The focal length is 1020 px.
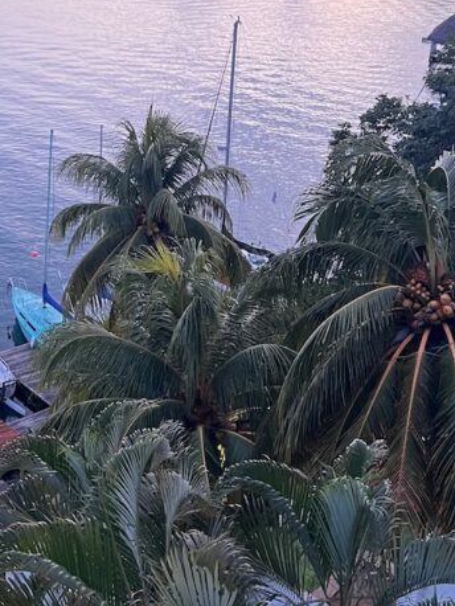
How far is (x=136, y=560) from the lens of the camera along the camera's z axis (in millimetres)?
6196

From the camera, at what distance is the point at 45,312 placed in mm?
31484

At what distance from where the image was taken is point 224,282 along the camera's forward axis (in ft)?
62.1

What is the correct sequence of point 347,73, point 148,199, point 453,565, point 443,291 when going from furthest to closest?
point 347,73 → point 148,199 → point 443,291 → point 453,565

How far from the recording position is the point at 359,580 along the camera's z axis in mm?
6675

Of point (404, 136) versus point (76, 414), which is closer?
point (76, 414)

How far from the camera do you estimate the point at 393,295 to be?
10.5 m

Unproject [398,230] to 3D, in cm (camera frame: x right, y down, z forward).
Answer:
(186, -79, 1117)

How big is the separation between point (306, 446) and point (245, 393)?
1.26m

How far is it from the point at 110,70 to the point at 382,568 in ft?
183

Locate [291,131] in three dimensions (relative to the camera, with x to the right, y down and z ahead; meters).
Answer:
(3.16, -8.40, 49.64)

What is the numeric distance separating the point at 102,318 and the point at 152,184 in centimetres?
281

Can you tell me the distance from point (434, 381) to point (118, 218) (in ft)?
36.1

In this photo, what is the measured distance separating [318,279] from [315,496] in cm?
516

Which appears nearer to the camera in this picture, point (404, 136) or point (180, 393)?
point (180, 393)

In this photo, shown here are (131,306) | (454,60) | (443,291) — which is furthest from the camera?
(454,60)

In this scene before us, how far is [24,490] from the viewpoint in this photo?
25.5ft

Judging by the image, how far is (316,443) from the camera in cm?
1094

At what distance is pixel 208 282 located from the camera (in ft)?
40.4

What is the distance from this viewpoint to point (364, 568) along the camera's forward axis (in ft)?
21.7

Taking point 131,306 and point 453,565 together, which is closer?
point 453,565

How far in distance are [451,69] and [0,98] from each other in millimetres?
29040

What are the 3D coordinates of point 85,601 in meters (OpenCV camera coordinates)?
(-0.82, 1.70, 6.11)
